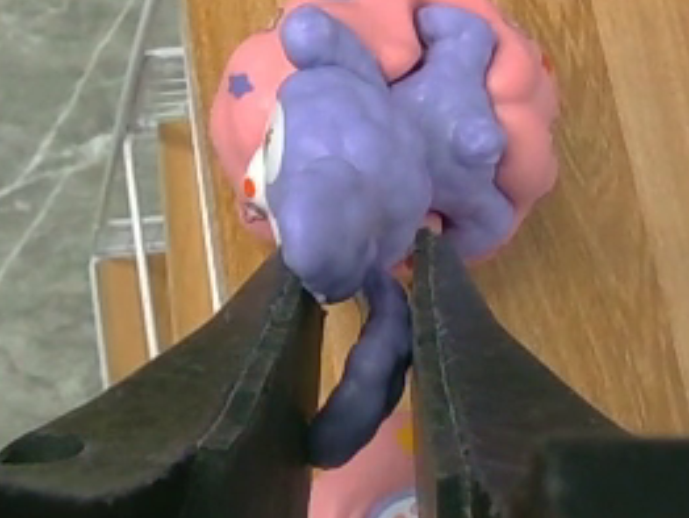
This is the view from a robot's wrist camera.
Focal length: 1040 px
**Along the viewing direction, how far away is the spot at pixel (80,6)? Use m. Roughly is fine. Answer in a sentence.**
The depth of the spot at pixel (80,6) is 0.64 meters.

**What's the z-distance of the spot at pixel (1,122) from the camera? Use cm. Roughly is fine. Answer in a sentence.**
The spot at pixel (1,122) has a depth from the camera of 61 centimeters.

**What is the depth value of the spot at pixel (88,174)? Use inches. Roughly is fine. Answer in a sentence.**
The z-distance from the camera to the spot at pixel (88,174) is 24 inches.

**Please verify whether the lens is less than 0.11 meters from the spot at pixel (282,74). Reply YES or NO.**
NO

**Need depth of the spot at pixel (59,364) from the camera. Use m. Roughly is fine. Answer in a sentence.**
The range from the camera to the spot at pixel (59,364) is 0.59 meters.

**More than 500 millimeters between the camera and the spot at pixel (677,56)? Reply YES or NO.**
NO

